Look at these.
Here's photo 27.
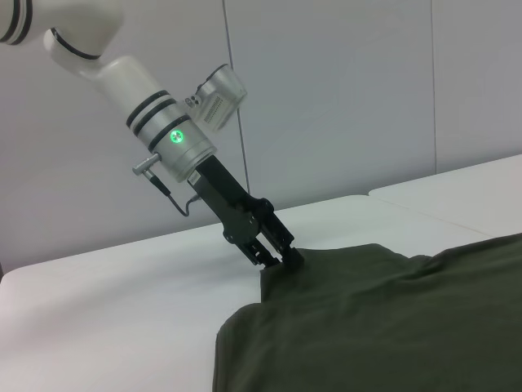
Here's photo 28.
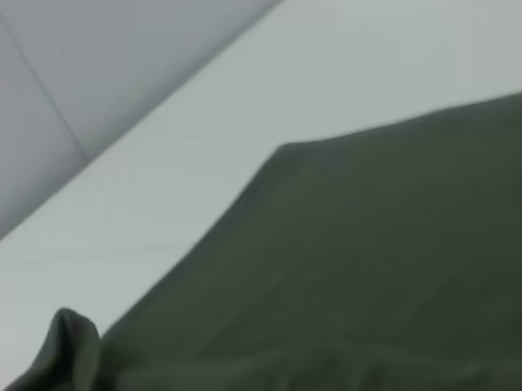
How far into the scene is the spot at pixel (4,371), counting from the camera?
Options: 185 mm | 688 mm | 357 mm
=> 688 mm
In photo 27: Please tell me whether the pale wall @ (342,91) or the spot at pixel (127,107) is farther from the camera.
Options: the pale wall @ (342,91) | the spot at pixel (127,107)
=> the pale wall @ (342,91)
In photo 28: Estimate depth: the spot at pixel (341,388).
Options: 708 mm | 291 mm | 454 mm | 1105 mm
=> 454 mm
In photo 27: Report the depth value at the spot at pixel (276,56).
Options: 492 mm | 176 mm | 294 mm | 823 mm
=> 823 mm
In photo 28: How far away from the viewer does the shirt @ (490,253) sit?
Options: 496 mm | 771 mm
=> 496 mm
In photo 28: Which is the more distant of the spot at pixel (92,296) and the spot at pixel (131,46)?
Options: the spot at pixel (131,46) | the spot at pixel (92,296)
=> the spot at pixel (131,46)
